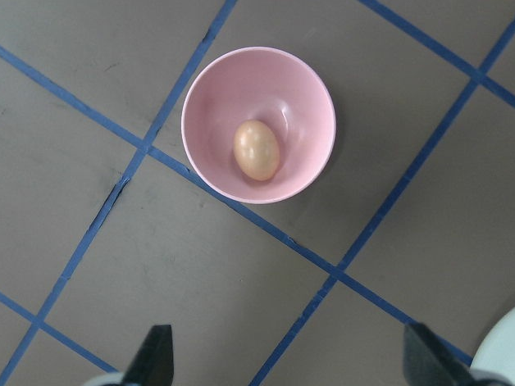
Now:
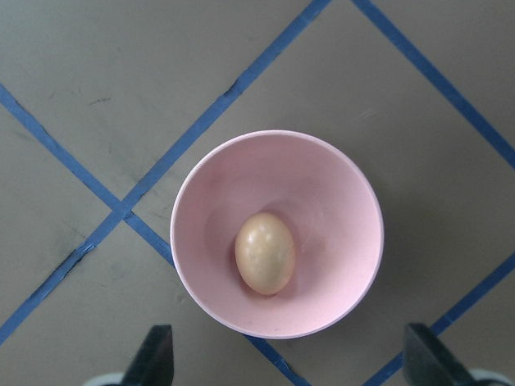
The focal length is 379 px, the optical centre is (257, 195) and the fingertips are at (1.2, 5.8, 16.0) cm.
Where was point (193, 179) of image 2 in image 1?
[189, 100]
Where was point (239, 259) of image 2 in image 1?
[237, 158]
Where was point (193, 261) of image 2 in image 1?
[205, 165]
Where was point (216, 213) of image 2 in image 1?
[215, 130]
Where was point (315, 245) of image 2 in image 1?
[292, 138]
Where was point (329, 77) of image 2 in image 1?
[277, 10]
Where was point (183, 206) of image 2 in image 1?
[187, 124]
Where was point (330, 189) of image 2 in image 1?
[294, 92]
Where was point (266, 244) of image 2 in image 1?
[255, 141]
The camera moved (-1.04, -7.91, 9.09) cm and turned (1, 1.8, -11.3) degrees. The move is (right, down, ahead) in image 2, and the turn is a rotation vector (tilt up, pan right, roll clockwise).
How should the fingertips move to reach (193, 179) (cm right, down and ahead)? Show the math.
In image 1: (189, 100)
Lens distortion: small
Without the rotation = (189, 100) rotated by (-1, -1.8, 11.3) degrees = (196, 94)
Shift in y = 94 - 179 = -85 px
Pixels from centre = 94 - 195 = -101 px
Depth = (focal length × move down - pixels from centre × move ahead) / shift = (379 × (-7.91) - (-101) × 9.09) / (-85) = (-2997.89 - (-918.09)) / (-85) = -2079.8 / (-85) = 24.5 cm
Right of the camera = (x - centre x) × depth / focal length = (193 - 257) × 24.5 / 379 = -4.1 cm
Down from the camera = (y - centre y) × depth / focal length = (179 - 195) × 24.5 / 379 = -1.0 cm
From the fingertips = (right, down, depth) - fingertips = (-4.1, -1.0, 24.5) - (1.2, 5.8, 16.0) = (-5.3, -6.8, 8.5) cm
Between the fingers? no
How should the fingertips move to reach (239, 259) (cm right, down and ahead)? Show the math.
In image 1: (237, 158)
Lens distortion: small
Without the rotation = (237, 158) rotated by (-1, -1.8, 11.3) degrees = (232, 160)
Shift in y = 160 - 259 = -99 px
Pixels from centre = 160 - 195 = -35 px
Depth = (focal length × move down - pixels from centre × move ahead) / shift = (379 × (-7.91) - (-35) × 9.09) / (-99) = (-2997.89 - (-318.15)) / (-99) = -2679.74 / (-99) = 27.1 cm
Right of the camera = (x - centre x) × depth / focal length = (239 - 257) × 27.1 / 379 = -1.3 cm
Down from the camera = (y - centre y) × depth / focal length = (259 - 195) × 27.1 / 379 = 4.6 cm
From the fingertips = (right, down, depth) - fingertips = (-1.3, 4.6, 27.1) - (1.2, 5.8, 16.0) = (-2.5, -1.2, 11.1) cm
Between the fingers? no
